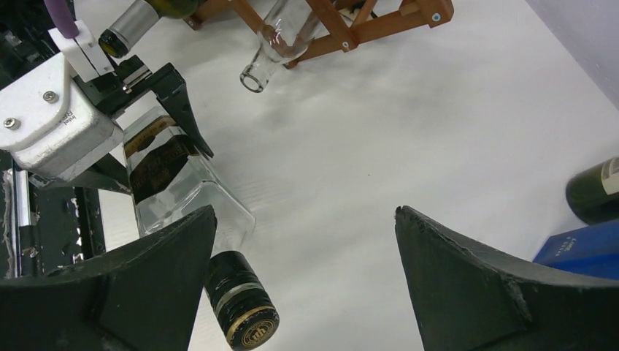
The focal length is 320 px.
Prompt: which way sideways does the label need to go in the picture to line up with the gripper?
a. right b. left
Response: b.

Prompt: Would the gripper fingertips overshoot the wine bottle seen at (592, 189) given a forward move of 20 cm?
a. Yes b. No
Response: a.

Prompt: Is the black-capped bottle seen at (177, 186) beyond a 20 cm straight-line reach from the fingertips of the gripper?
a. No b. Yes
Response: a.

